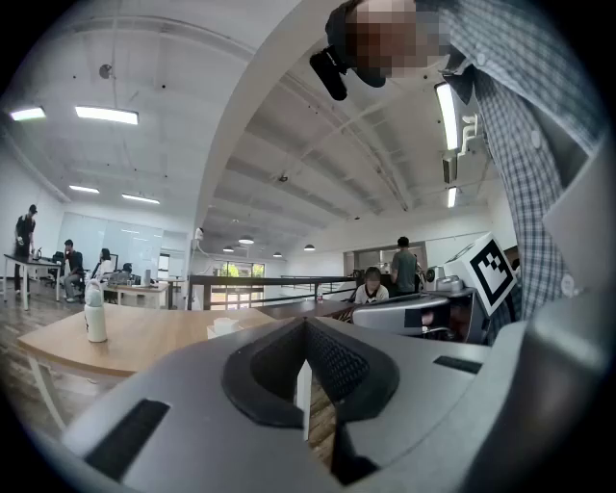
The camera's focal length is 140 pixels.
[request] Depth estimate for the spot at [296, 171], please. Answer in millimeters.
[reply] 3414
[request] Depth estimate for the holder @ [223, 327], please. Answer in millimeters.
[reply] 486
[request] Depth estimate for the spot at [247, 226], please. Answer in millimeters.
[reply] 6332
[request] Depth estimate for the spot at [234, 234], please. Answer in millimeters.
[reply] 6480
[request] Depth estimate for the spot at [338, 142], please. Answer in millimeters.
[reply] 2415
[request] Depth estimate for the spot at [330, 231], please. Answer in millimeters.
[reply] 6604
